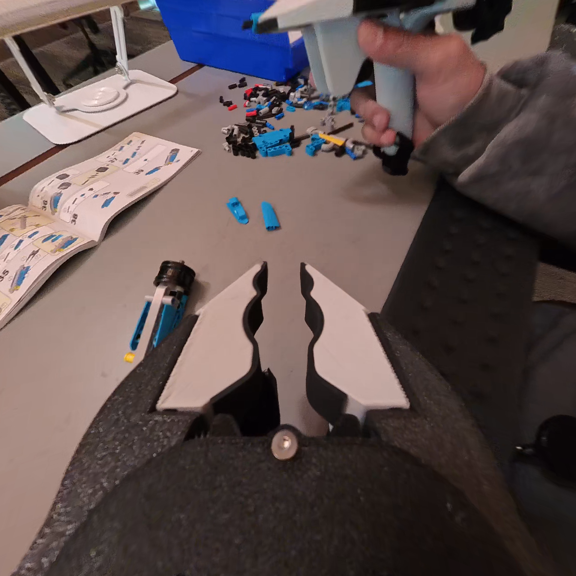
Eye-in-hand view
dist point (x=104, y=461) to point (x=555, y=0) (cm)?

~115.9 cm

dist point (x=490, y=255) to point (x=311, y=173) (cm)?

~21.1 cm

dist point (x=116, y=5) to point (x=318, y=55) (cm)?

~33.3 cm

